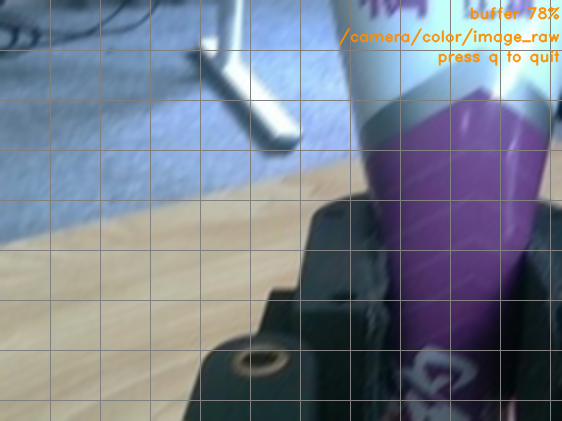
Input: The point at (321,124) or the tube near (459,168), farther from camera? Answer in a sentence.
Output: Between the point at (321,124) and the tube near (459,168), the greater distance from the camera belongs to the point at (321,124).
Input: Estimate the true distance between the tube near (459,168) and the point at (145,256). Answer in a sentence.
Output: A straight line from the tube near (459,168) to the point at (145,256) would be 13.2 in long.
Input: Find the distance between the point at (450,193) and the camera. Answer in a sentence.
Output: The point at (450,193) has a depth from the camera of 3.2 in.
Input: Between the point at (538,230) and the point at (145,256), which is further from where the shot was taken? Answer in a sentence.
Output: Between the point at (145,256) and the point at (538,230), the one lying at greater depth is the point at (145,256).
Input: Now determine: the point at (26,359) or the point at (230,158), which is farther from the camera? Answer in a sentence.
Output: Of the point at (26,359) and the point at (230,158), the camera is farther from the point at (230,158).
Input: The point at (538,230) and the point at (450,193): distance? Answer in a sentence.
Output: A string stretched from the point at (538,230) to the point at (450,193) would measure 0.7 in.
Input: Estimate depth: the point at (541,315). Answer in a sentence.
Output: The point at (541,315) appears at a camera distance of 3.1 in.
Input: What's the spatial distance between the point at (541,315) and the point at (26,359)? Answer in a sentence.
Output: The vector from the point at (541,315) to the point at (26,359) has a length of 12.0 in.
